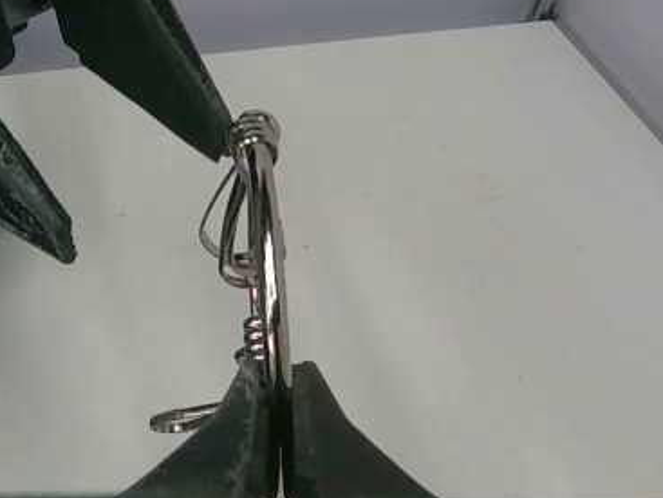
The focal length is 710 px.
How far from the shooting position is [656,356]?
599mm

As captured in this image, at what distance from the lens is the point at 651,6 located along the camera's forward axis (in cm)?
81.7

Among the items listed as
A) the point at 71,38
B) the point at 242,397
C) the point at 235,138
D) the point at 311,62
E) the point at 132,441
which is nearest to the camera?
the point at 242,397

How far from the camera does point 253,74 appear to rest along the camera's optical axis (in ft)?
2.53

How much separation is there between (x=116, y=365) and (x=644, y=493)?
0.40 metres

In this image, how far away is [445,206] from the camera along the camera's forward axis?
26.77 inches

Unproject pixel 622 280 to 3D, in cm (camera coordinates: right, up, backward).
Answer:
(26.3, -3.0, -65.1)

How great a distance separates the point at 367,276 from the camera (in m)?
0.61

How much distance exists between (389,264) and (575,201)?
0.22 metres

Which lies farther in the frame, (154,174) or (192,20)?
(192,20)

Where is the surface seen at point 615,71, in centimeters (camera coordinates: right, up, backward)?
(34.0, 21.3, -87.9)

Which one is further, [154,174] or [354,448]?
[154,174]

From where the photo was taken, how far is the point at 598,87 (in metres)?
0.85

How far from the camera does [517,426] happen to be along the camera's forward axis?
0.54m

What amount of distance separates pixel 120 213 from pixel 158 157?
79mm

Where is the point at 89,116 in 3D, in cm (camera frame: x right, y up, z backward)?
(-24.1, 13.2, -69.4)

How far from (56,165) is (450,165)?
0.38 metres

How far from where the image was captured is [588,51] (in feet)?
2.96

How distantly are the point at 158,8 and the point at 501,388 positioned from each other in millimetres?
454

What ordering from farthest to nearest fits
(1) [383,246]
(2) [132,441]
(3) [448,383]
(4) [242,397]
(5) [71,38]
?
(1) [383,246] → (3) [448,383] → (2) [132,441] → (5) [71,38] → (4) [242,397]

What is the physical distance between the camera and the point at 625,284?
0.65 metres

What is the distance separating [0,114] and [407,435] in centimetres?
49.4

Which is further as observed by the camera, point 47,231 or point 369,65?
point 369,65
